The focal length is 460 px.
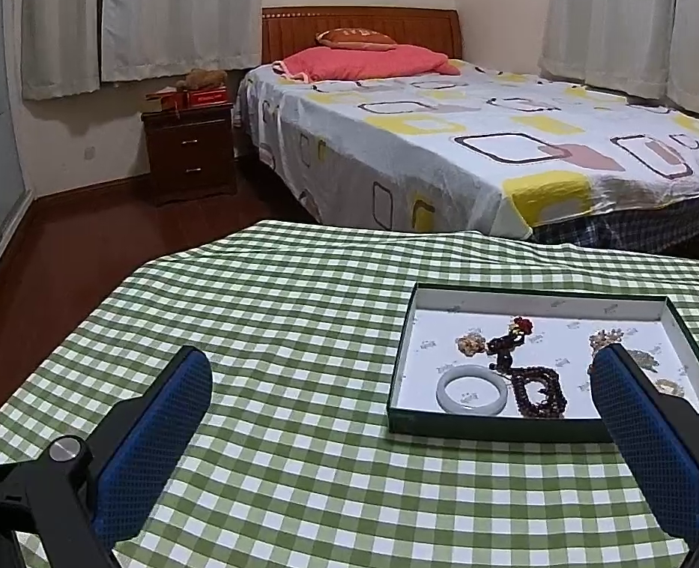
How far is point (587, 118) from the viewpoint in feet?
4.261

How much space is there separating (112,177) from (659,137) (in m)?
2.613

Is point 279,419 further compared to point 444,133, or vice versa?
point 444,133

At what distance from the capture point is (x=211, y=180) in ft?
7.343

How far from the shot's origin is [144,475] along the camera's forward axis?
0.083 m

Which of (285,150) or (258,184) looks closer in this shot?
(285,150)

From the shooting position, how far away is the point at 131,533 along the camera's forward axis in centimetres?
7.5

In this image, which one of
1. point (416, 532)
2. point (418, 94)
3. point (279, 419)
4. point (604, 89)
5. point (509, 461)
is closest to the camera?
point (416, 532)

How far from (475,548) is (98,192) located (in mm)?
2609

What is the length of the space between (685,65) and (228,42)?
7.380 feet

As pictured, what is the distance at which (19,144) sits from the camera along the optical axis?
1.967 metres

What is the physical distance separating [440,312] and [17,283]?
180.8 cm

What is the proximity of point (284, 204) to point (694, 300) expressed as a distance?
74.62 inches

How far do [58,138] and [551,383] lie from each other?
2610 millimetres

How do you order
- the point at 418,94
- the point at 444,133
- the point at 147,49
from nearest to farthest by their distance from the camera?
the point at 444,133
the point at 418,94
the point at 147,49

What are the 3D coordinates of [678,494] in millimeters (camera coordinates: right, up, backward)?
(59, -42, -63)

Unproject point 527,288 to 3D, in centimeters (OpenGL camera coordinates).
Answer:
(23.5, -0.9, -58.4)

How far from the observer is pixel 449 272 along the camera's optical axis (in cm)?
63.4

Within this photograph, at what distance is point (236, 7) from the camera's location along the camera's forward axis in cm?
208.6

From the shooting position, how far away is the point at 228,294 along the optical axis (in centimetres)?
60.5

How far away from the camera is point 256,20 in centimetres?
214.8

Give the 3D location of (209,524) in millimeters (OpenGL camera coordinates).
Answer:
(-114, -192, -318)
